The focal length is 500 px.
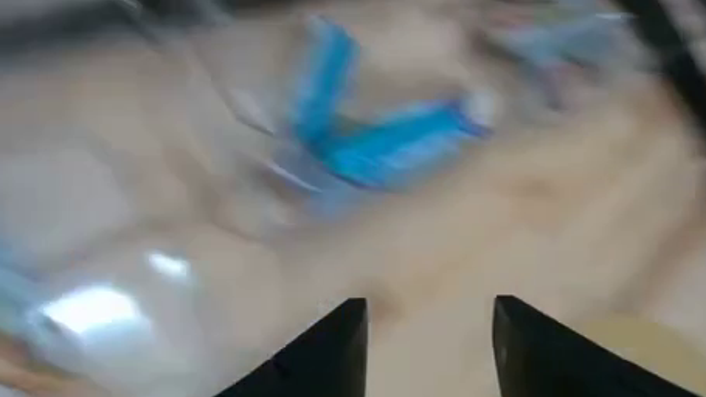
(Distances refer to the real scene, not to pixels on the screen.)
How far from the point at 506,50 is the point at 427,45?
87mm

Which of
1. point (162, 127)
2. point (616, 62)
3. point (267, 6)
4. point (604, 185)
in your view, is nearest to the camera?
point (162, 127)

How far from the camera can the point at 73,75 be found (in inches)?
11.40

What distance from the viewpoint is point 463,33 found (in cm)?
44.5

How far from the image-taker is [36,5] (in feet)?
0.932

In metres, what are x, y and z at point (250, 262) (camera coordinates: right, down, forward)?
(-0.058, 0.037, 0.291)

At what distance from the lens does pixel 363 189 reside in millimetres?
322

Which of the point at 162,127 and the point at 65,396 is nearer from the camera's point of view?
the point at 65,396

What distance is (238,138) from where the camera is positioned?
1.040 ft

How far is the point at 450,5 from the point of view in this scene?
0.451m

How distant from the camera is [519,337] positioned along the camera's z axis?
84 mm

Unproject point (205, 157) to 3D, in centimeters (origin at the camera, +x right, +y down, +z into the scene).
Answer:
(-8.6, -2.4, 30.4)

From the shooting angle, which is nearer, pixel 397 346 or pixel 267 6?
pixel 397 346

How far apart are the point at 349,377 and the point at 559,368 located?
3.3 centimetres

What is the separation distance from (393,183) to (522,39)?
204mm

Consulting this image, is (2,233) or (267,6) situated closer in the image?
(2,233)

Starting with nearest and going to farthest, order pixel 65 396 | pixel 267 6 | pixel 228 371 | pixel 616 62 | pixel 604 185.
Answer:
pixel 65 396 < pixel 228 371 < pixel 267 6 < pixel 604 185 < pixel 616 62

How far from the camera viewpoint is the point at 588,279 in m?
0.402

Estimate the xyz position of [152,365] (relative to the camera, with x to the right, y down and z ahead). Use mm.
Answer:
(-99, 83, 251)

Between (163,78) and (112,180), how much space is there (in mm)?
72

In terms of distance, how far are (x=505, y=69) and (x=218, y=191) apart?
28.7 centimetres

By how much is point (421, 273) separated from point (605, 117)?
0.968 feet

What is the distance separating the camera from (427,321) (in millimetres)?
324
